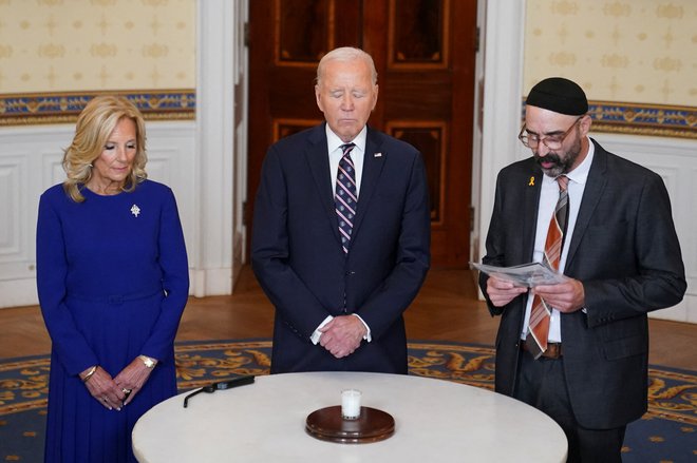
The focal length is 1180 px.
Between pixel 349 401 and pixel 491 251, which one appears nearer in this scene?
pixel 349 401

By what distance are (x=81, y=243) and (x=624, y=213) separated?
154cm

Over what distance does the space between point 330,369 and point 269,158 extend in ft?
2.17

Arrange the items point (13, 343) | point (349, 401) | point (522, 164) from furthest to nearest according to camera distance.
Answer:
1. point (13, 343)
2. point (522, 164)
3. point (349, 401)

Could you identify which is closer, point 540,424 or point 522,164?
point 540,424

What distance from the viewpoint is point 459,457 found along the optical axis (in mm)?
2617

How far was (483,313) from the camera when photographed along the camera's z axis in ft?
23.1

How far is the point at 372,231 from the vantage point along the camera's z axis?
3.51m

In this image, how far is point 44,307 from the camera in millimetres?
3443

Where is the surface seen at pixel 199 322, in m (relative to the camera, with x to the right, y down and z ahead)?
(-0.85, 0.52, 6.74)

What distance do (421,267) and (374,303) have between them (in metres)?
0.20

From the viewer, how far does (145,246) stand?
3.50m

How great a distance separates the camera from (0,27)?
683 centimetres

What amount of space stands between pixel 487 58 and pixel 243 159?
1.84m

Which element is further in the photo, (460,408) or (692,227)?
(692,227)

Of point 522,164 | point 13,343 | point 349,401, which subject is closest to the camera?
point 349,401

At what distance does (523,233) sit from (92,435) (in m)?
1.38

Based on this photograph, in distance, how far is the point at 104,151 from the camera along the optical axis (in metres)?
3.43

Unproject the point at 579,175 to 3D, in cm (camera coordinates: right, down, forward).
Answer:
(63, -15, 321)

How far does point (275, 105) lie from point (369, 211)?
4.70m

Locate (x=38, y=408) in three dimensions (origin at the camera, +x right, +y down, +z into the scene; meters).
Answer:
(-1.35, 0.77, 5.14)

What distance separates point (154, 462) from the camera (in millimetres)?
2566

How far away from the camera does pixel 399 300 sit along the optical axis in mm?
3455
